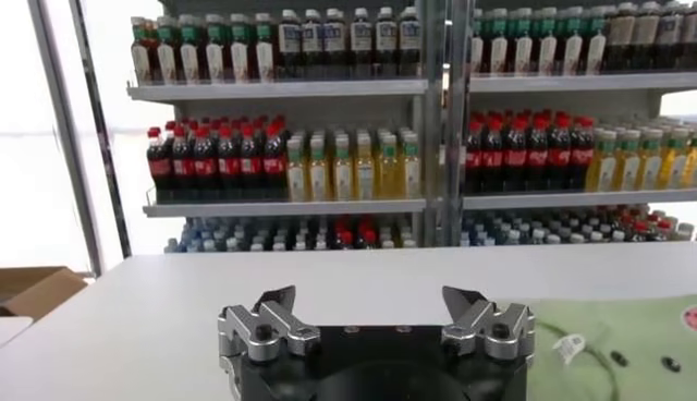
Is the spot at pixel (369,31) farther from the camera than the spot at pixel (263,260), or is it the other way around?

spot at pixel (369,31)

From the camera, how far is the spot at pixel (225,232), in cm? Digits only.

126.9

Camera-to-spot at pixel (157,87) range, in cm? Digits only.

104.8

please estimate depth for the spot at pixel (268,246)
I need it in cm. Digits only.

123.5

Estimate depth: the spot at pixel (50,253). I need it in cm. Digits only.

193.8

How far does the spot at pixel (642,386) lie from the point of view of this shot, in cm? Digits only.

32.6

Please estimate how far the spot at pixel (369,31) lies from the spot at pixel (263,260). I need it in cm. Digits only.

78.2

